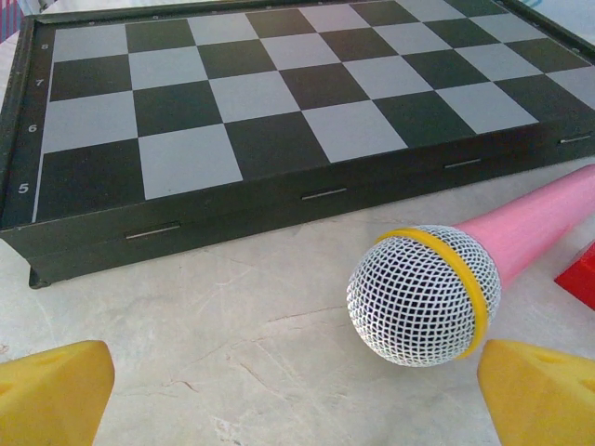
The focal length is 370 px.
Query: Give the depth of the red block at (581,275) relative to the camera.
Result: 0.164 m or so.
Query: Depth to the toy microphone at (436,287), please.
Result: Its depth is about 0.116 m.
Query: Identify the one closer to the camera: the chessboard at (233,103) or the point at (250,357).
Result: That's the point at (250,357).
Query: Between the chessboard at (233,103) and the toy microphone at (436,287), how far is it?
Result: I get 0.132 m.
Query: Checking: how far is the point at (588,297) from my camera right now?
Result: Looks like 0.167 m.
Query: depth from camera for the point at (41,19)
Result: Close to 0.232 m.
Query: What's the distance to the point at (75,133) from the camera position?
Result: 0.166 m from the camera.
